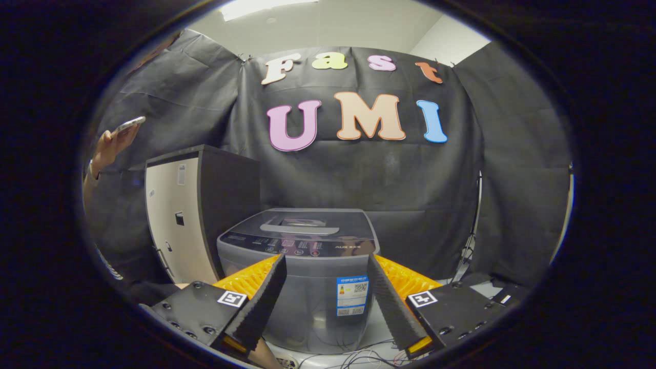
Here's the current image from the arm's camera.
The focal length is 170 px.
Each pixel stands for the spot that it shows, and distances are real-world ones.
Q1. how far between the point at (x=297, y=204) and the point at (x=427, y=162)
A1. Around 66.9 centimetres.

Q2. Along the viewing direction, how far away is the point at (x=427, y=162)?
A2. Around 70.7 centimetres.

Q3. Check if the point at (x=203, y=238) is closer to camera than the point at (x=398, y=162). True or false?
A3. True.

